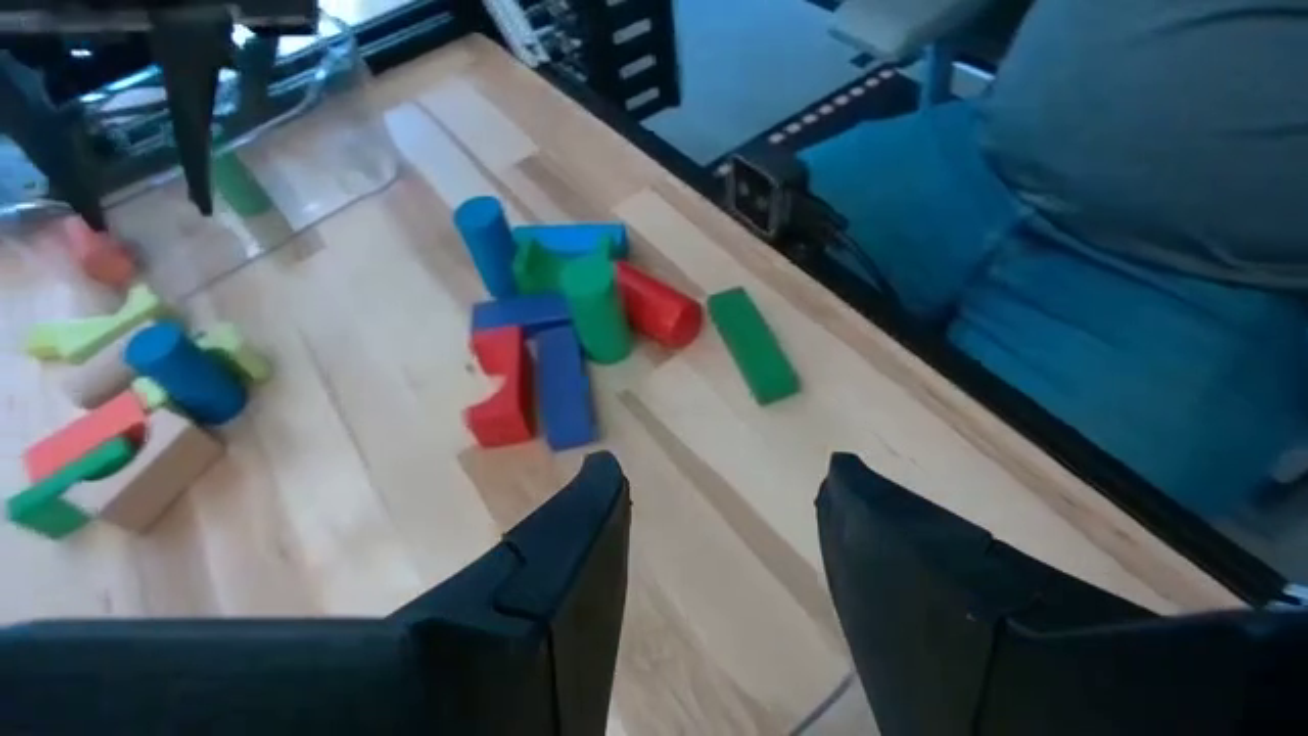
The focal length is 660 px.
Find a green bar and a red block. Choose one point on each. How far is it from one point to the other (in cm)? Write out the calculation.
Green bar: at (765, 366), depth ≈ 35.3 cm
Red block: at (665, 315), depth ≈ 36.8 cm
Offset in the image plane ≈ 6.0 cm
Depth offset = 36.8 − 35.3 = 1.5 cm
Straight-line distance = √(offset in the image plane² + depth offset²) = √(6.0² + 1.5²) = 6.2 cm
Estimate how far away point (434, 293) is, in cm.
43.9
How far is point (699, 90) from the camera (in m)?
2.020
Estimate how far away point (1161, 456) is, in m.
0.488
